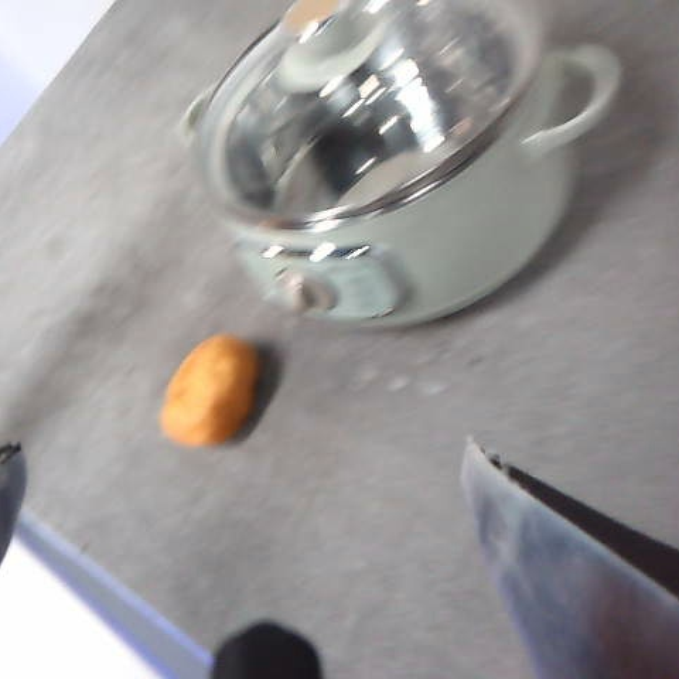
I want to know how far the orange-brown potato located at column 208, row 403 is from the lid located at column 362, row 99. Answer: 272 mm.
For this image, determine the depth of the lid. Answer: 512 mm.
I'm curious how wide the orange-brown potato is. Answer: 64 mm.
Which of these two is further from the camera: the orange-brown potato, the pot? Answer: The pot.
